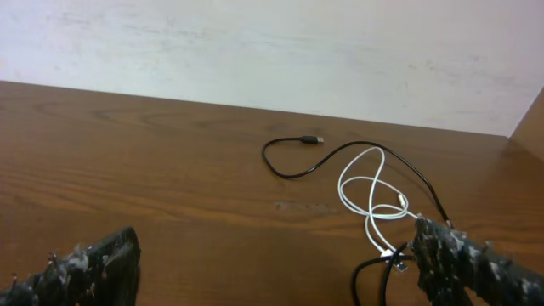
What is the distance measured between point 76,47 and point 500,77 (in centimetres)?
84.3

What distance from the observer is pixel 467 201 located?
0.41 meters

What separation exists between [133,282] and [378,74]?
0.56 metres

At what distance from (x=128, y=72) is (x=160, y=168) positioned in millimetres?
294

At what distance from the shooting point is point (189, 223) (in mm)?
311

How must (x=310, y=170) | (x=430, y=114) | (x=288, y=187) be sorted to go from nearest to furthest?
(x=288, y=187)
(x=310, y=170)
(x=430, y=114)

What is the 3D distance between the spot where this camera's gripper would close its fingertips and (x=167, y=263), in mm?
211

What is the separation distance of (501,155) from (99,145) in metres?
0.74

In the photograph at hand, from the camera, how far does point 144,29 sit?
0.52m

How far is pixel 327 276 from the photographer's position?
274 millimetres

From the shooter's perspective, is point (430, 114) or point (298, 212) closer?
point (298, 212)

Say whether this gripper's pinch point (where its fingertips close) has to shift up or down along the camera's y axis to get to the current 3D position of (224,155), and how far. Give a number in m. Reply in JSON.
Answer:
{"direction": "up", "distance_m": 0.028}

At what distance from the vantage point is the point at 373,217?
35.4 cm

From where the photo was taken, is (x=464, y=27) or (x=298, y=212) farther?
(x=464, y=27)

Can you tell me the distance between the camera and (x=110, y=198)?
0.33 m

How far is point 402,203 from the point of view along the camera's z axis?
0.38 metres

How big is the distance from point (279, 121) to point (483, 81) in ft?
1.35

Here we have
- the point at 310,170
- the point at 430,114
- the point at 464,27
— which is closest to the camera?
the point at 310,170

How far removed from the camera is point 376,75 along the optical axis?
1.793ft

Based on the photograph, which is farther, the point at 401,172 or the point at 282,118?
the point at 282,118

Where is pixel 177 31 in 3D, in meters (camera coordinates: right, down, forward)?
(-0.176, -0.230, 0.523)

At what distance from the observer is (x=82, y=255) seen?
7.3 centimetres

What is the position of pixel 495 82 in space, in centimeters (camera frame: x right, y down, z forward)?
(44.7, -13.7, 54.1)

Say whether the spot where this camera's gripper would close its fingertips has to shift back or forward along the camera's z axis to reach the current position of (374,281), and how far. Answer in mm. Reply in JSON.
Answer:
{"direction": "forward", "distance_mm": 181}

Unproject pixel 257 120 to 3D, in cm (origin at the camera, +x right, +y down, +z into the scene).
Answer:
(-2.3, -6.3, 55.1)

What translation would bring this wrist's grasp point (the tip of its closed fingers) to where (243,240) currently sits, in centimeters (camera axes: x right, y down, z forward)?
(-2.8, 6.2, 20.6)

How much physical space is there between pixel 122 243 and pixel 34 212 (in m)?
0.30
